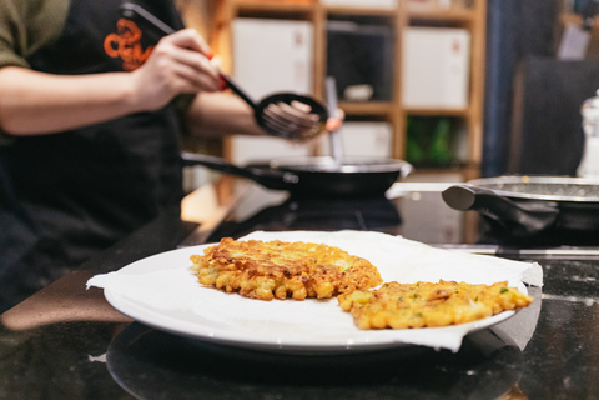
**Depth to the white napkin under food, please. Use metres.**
0.529

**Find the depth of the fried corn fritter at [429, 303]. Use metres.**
0.518

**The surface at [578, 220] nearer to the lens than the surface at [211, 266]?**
nope

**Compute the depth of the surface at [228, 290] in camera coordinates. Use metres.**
0.561

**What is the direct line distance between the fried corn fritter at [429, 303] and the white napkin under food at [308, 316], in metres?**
0.075

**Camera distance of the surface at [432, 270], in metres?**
0.590

